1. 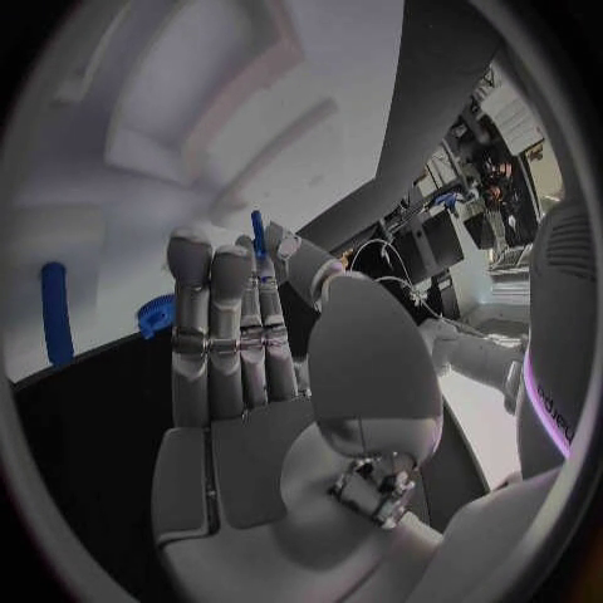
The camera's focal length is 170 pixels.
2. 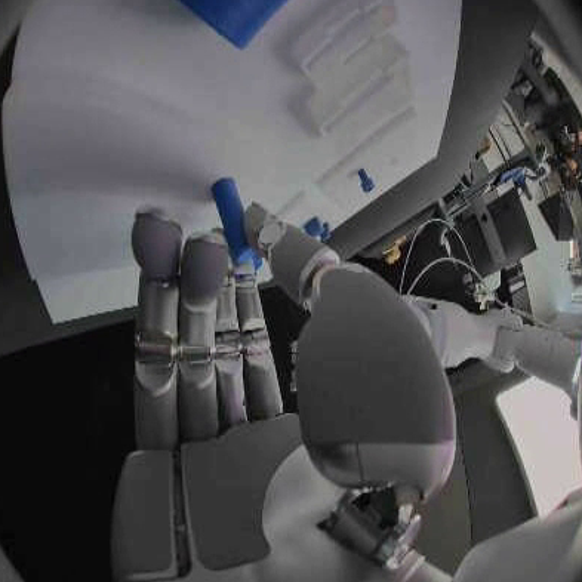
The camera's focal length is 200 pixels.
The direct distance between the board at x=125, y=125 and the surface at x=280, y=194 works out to 14.1 centimeters.
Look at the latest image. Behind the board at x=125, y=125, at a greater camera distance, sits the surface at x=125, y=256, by 7.2 centimeters.
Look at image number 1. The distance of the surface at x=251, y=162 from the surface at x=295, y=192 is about 6.7 centimeters.
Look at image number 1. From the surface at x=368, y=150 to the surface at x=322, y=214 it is 12.4 centimeters.
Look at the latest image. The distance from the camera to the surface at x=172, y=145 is 8.7 centimeters.
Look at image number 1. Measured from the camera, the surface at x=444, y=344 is 32.0 centimeters away.
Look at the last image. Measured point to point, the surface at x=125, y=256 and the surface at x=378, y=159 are 26.4 centimeters apart.
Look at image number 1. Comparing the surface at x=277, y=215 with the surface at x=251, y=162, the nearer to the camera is the surface at x=251, y=162.
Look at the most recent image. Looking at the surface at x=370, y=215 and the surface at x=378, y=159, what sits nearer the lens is the surface at x=378, y=159.
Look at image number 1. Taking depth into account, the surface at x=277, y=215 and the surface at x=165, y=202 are 11.7 centimeters apart.
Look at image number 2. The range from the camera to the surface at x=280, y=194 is 18.5 centimeters.
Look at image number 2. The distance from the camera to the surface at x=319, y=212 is 26.0 centimeters.
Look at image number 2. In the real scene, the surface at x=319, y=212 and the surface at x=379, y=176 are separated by 9.3 centimeters, point to point.
